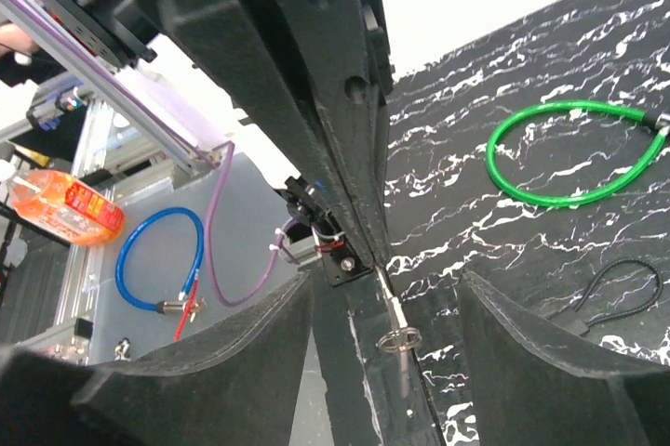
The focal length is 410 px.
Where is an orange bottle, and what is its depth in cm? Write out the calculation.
Position in the image: (53, 200)
Opposite edges: (41, 226), (68, 174)
Size in pixels = sqrt((68 - 41)**2 + (226 - 174)**2) = 59 px
Real size ~ 10.1 cm
Depth = focal length * real size / size in pixels = 410 * 10.1 / 59 = 70.2 cm
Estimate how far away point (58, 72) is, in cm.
114.7
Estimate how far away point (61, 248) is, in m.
2.10
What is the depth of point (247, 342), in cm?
8.2
